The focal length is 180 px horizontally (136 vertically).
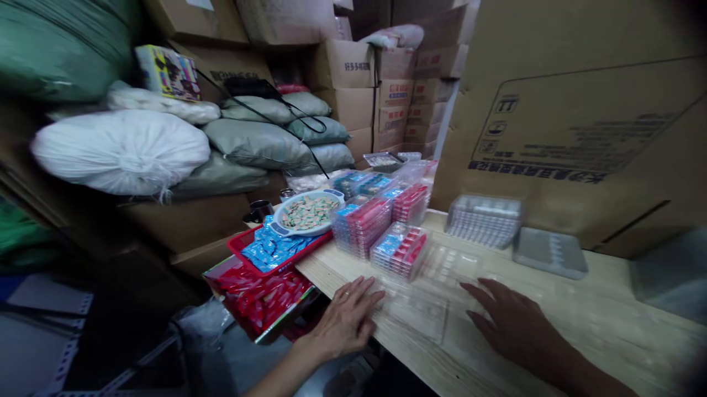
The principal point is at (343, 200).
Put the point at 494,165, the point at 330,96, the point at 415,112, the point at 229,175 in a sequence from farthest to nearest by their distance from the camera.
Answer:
the point at 415,112
the point at 330,96
the point at 229,175
the point at 494,165

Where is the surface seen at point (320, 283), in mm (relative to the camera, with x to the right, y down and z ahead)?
(-57, 269, 431)

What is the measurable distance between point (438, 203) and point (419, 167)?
0.415m

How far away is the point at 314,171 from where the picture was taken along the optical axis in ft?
3.811

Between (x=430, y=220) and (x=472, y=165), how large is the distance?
11.03 inches

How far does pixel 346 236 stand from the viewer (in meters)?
0.438

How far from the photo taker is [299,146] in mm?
951

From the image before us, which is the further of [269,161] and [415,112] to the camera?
[415,112]

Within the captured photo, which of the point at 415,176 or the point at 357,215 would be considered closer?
the point at 357,215

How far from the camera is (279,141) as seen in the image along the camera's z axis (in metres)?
0.845

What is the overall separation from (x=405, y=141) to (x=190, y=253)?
7.494 feet

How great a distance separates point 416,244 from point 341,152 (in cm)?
103.5

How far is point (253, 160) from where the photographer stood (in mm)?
814

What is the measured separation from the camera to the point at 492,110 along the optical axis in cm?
39.5

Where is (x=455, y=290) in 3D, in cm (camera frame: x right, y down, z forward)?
(24.7, 26.1, 38.4)

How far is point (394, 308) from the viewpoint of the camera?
36.3 cm

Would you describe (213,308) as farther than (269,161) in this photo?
Yes

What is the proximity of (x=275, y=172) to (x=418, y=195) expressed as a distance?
0.871 meters

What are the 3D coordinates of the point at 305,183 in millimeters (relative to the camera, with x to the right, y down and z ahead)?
(-255, -157, 1168)

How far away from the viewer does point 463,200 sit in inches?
20.63

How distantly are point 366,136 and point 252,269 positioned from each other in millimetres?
1508

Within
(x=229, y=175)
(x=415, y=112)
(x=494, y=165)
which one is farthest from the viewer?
(x=415, y=112)

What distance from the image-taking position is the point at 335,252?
20.70 inches
